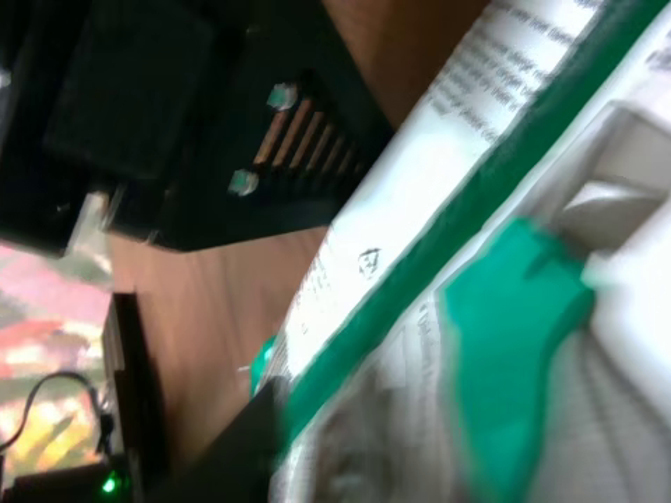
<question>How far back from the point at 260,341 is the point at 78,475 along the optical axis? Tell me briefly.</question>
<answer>The difference in camera distance, the point at 78,475 minus the point at 260,341, is 9.5cm.</answer>
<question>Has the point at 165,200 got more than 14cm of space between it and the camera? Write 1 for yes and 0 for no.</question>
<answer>0</answer>
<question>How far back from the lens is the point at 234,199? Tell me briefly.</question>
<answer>From where the picture was taken, the point at 234,199 is about 10.4cm away.</answer>
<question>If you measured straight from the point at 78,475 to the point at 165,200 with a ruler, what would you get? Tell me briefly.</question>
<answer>The segment joining the point at 78,475 and the point at 165,200 has a length of 32.0cm.</answer>
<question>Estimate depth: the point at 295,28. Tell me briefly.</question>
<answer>The point at 295,28 is at a depth of 8.9cm.</answer>
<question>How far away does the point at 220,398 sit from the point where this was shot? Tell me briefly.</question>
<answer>Looking through the camera, the point at 220,398 is about 26.5cm away.</answer>
